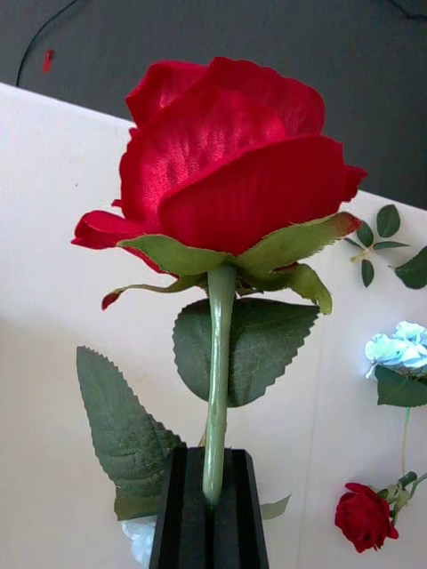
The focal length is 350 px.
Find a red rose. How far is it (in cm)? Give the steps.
Location: (360, 516)
Opposite edges: (344, 533), (385, 500)
Apparent size = √((385 - 344)² + (533 - 500)²) = 53 px
Real size ≈ 7.7 cm
Depth = focal length · real size / apparent size = 350 · 7.7 / 53 = 50.8 cm
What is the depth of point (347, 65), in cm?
153.8
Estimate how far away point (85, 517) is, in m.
0.421
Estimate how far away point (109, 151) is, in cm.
46.0
